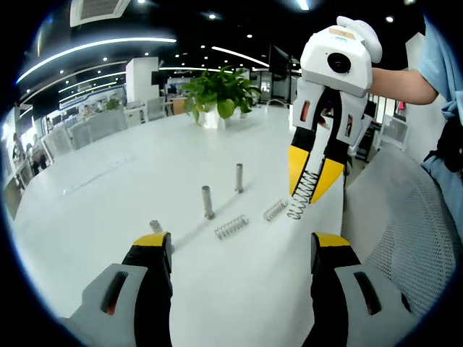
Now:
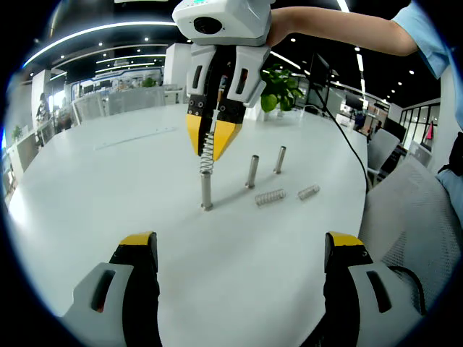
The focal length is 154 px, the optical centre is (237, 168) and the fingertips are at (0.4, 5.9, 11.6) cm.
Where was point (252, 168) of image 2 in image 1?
[206, 199]
